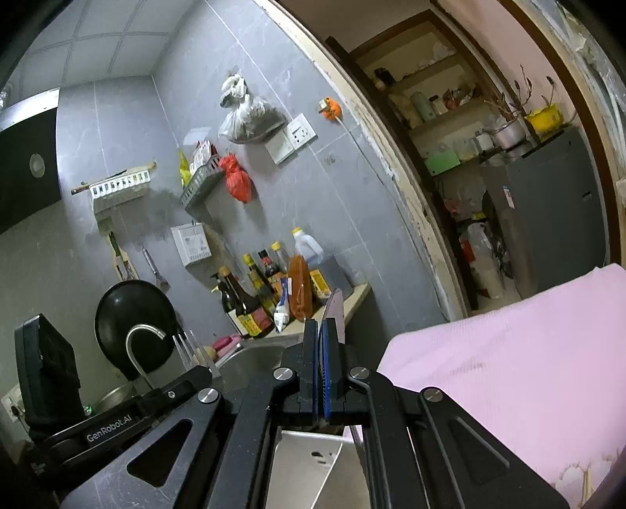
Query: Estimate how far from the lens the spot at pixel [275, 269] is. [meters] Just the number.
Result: 0.860
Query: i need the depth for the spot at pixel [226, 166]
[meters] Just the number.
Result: 0.759
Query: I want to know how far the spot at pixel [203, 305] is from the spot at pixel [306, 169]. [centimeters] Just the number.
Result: 62.6
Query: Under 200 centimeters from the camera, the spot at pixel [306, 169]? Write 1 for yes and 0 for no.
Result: 1
